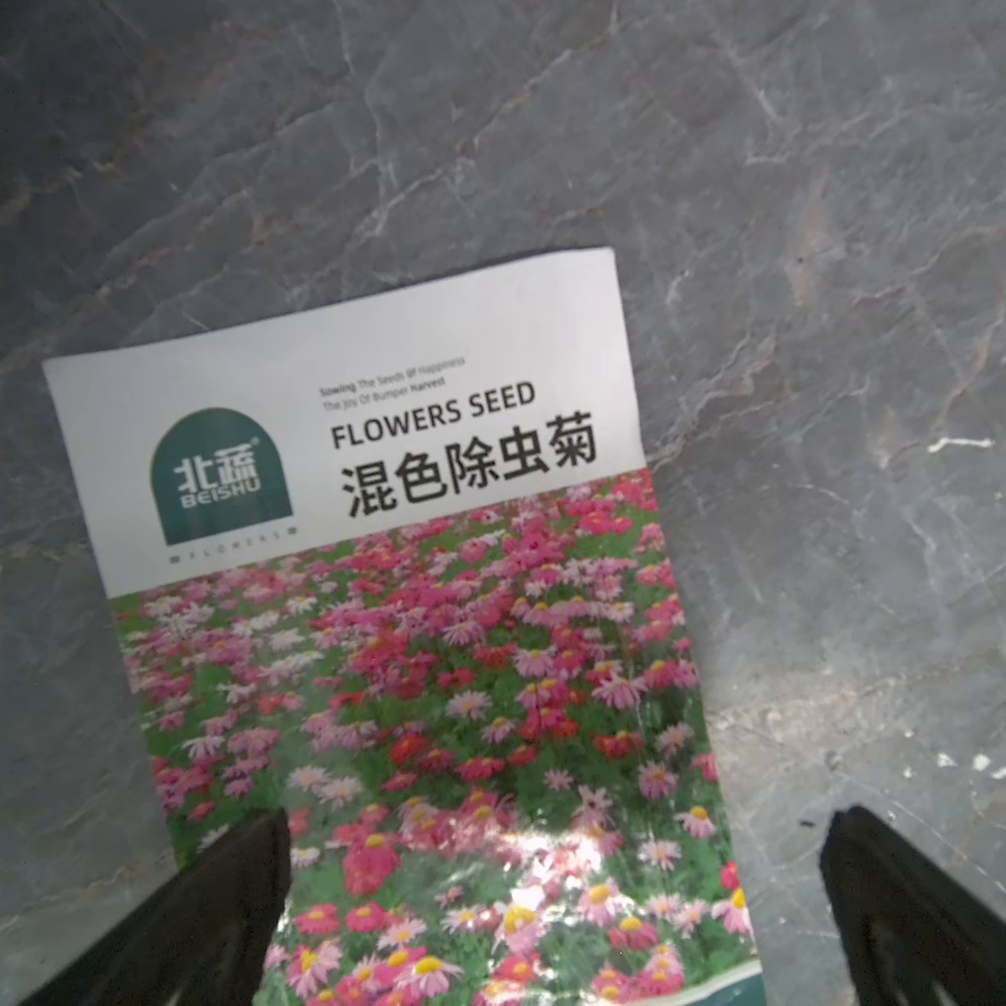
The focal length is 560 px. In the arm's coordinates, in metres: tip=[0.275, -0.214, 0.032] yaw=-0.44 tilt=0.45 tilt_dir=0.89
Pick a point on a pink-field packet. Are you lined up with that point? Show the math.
Pink-field packet: pixel (415, 610)
Going straight down, the gripper lands at: (539, 757)
Offset right in the picture ~ -0.026 m
Offset up in the picture ~ 0.030 m
Picture right, in the arm's axes = (cos(yaw), sin(yaw)) = (cos(-0.44), sin(-0.44)) = (0.905, -0.426)
Picture up, in the arm's axes = (-sin(yaw), cos(yaw)) = (0.426, 0.905)
Move = offset right * picture right + offset up * picture up = -0.026 * (0.905, -0.426) + 0.030 * (0.426, 0.905) = (-0.011, 0.038) m
Goal = tip + move = (0.275, -0.214) + (-0.011, 0.038) = (0.264, -0.176) m
Distance to move = sqrt((-0.011)**2 + 0.038**2) = 0.040 m
Lined up (within 0.02 m)? 0.040 >= 0.02, so no
